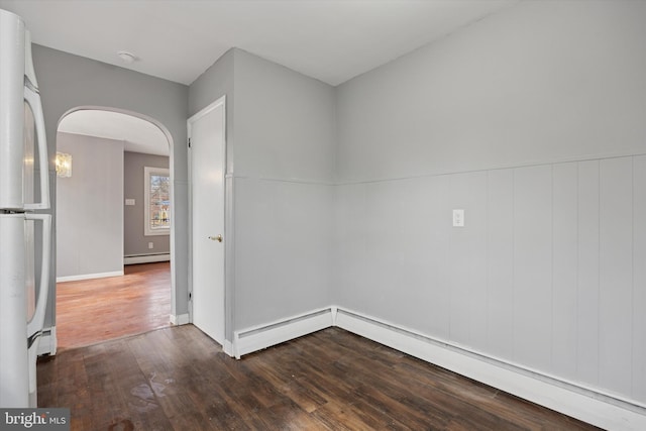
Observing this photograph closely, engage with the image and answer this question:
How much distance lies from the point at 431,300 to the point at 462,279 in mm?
335

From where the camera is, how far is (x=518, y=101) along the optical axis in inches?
81.6

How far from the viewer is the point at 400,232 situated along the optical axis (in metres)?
2.78

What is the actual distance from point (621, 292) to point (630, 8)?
1.56 meters

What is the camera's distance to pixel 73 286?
507 cm

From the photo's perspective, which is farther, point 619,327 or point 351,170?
point 351,170

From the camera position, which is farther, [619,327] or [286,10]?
[286,10]

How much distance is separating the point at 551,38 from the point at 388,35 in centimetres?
111

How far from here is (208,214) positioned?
9.93 feet

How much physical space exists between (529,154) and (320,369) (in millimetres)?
2144

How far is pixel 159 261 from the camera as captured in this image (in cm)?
759

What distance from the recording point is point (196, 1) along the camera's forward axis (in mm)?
2094

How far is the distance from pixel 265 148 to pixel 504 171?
194 centimetres

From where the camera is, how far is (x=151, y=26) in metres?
2.38

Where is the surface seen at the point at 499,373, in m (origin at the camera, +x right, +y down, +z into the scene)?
(1.21, 1.09, 2.13)

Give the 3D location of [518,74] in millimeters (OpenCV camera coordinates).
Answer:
(1312, -949, 2074)

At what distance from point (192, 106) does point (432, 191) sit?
2628 mm

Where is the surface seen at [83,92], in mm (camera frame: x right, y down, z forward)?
(-2177, -1118, 2805)

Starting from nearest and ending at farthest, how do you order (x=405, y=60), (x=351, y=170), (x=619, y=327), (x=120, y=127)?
(x=619, y=327) → (x=405, y=60) → (x=351, y=170) → (x=120, y=127)

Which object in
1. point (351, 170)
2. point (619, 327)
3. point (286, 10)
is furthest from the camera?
point (351, 170)

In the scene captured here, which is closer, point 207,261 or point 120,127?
point 207,261

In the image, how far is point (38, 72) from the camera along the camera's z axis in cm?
259

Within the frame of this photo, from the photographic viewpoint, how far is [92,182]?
5.75 metres
